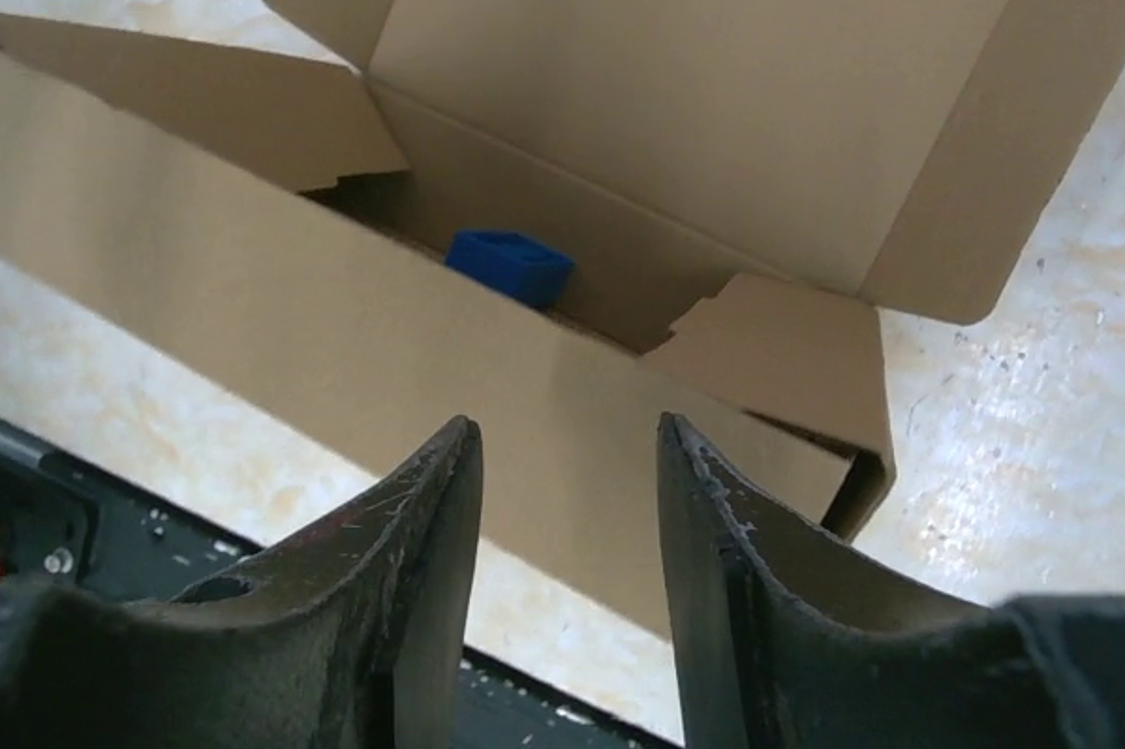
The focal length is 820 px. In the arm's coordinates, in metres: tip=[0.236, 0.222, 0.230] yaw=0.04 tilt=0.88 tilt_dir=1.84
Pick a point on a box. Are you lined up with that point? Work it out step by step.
Box: at (740, 74)
Spot straight below the gripper: (607, 410)
Offset right in the picture ≈ 0.014 m
Offset up in the picture ≈ 0.120 m
Picture right, in the arm's axes = (cos(yaw), sin(yaw)) = (cos(0.04), sin(0.04)) = (0.999, 0.040)
Picture up, in the arm's axes = (-sin(yaw), cos(yaw)) = (-0.040, 0.999)
Move = offset right · picture right + offset up · picture up = 0.014 · (0.999, 0.040) + 0.120 · (-0.040, 0.999) = (0.009, 0.120) m
Goal = tip + move = (0.236, 0.222) + (0.009, 0.120) = (0.245, 0.342) m
Length of the move = √(0.009² + 0.120²) = 0.120 m
Lined up (within 0.02 m)? 0.120 ≥ 0.02, so no
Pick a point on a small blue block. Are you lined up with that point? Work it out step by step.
Small blue block: at (526, 271)
Spot straight below the gripper: (607, 410)
Offset right in the picture ≈ -0.067 m
Offset up in the picture ≈ 0.036 m
Picture right, in the arm's axes = (cos(yaw), sin(yaw)) = (cos(0.04), sin(0.04)) = (0.999, 0.040)
Picture up, in the arm's axes = (-sin(yaw), cos(yaw)) = (-0.040, 0.999)
Move = offset right · picture right + offset up · picture up = -0.067 · (0.999, 0.040) + 0.036 · (-0.040, 0.999) = (-0.068, 0.033) m
Goal = tip + move = (0.236, 0.222) + (-0.068, 0.033) = (0.168, 0.255) m
Length of the move = √((-0.068)² + 0.033²) = 0.076 m
Lined up (within 0.02 m)? 0.076 ≥ 0.02, so no
